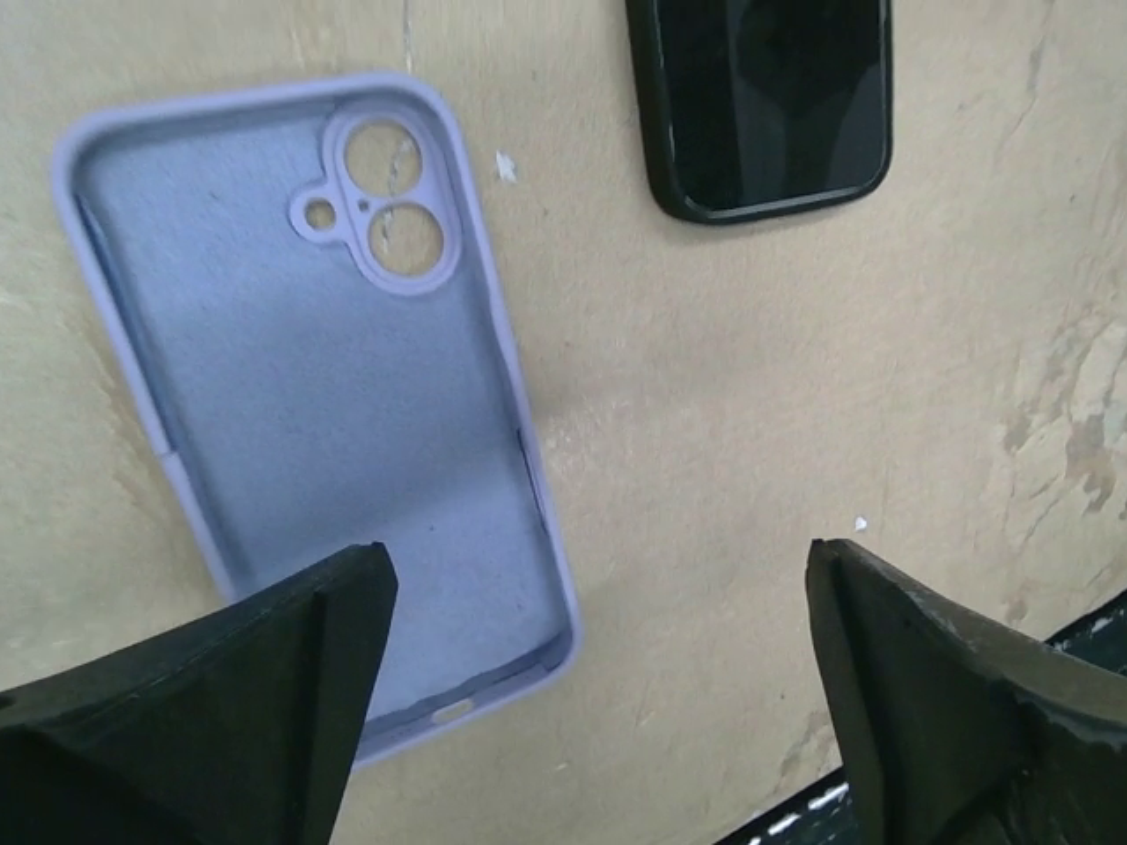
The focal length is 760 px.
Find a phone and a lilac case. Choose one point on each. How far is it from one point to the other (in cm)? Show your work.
Phone: at (763, 71), depth ≈ 19.2 cm
Lilac case: at (321, 368), depth ≈ 17.0 cm
Difference across the image ≈ 12.9 cm
Depth difference = 19.2 - 17.0 = 2.2 cm
Total distance = √(difference across the image² + depth difference²) = √(12.9² + 2.2²) = 13.1 cm
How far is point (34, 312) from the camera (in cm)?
14.4
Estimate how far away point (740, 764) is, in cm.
26.1
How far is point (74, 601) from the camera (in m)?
0.158
